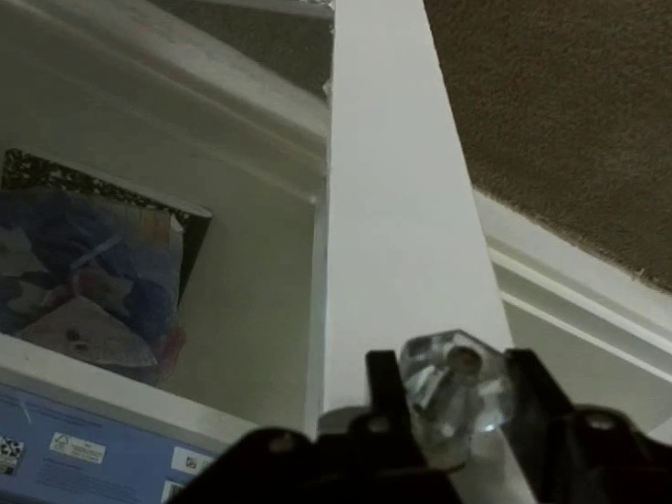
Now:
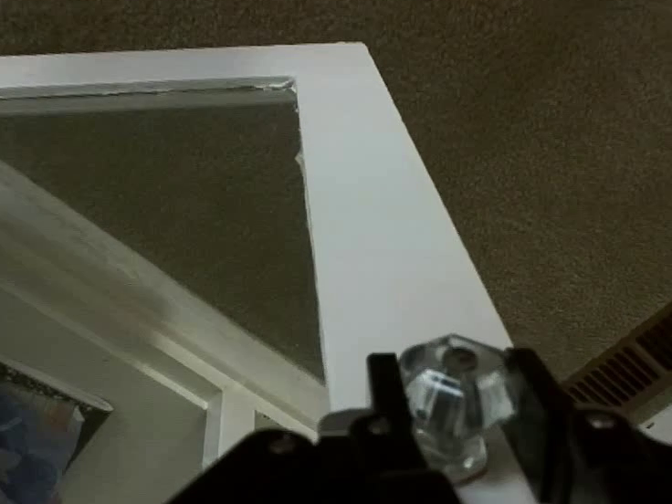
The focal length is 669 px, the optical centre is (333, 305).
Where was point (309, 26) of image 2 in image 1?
out of view
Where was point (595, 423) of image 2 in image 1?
on the gripper
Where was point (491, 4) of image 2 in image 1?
out of view
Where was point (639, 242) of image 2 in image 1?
out of view
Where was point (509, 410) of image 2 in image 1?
on the gripper
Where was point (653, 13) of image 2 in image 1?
out of view
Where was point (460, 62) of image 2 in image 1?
out of view
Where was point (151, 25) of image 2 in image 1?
out of view
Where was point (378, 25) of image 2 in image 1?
out of view
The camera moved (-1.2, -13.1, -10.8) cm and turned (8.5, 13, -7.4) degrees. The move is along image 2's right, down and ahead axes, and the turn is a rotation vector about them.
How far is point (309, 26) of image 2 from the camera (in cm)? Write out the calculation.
Match in image 1: out of view, so can't triangulate
Depth by eye ~ 61.3 cm
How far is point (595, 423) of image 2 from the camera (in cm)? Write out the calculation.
Match in image 1: it moves with the camera, so can't triangulate
Depth by eye ~ 12.8 cm
